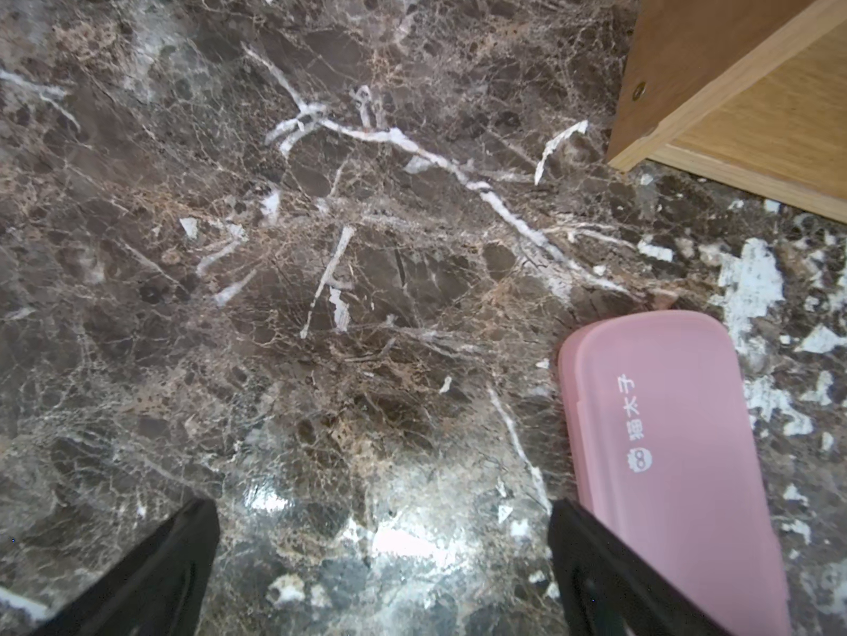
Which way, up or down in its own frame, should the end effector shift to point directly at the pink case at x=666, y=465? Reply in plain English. In the gripper's frame, pointing straight at the pink case at x=666, y=465 requires the gripper to move down.
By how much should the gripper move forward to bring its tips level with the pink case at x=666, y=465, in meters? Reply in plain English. Projected onto the approach axis, the distance from the fingertips to the pink case at x=666, y=465 comes to 0.047 m.
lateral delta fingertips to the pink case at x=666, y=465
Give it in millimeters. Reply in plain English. Measured sideways from the fingers, the position of the pink case at x=666, y=465 is 122 mm to the right.
